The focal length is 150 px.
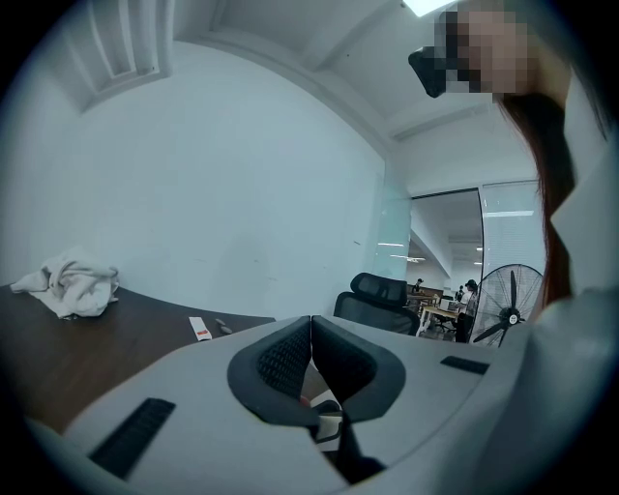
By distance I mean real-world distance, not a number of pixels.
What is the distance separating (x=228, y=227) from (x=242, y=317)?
0.517 metres

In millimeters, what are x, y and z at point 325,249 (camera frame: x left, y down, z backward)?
(-106, 23, -1117)

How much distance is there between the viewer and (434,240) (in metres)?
3.352

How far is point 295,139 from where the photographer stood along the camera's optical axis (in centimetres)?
96.3

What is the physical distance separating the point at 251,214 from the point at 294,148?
1.968 ft

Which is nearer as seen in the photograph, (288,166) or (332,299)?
(288,166)

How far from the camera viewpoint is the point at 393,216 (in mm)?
1655

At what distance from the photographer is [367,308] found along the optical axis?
903mm

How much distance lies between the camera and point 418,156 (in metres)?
2.066

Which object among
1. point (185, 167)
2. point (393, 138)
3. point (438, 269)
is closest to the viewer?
point (185, 167)

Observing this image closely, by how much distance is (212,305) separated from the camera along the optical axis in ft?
2.262

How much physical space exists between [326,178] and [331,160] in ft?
0.639

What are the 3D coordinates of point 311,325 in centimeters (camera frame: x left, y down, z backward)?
(0.0, 5.9, -10.2)

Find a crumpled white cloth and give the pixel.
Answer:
[68, 285]

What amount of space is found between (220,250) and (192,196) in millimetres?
332

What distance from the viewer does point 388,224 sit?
159.9 cm

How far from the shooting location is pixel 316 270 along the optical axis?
1.073m

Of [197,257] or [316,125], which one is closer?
[197,257]
